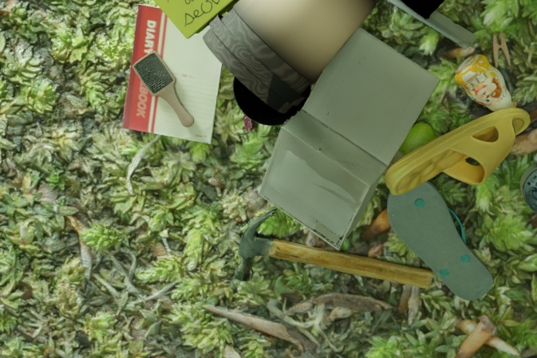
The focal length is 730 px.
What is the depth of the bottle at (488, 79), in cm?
117.5
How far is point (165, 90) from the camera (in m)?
1.188
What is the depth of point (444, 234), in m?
1.202
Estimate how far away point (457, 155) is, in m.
1.096
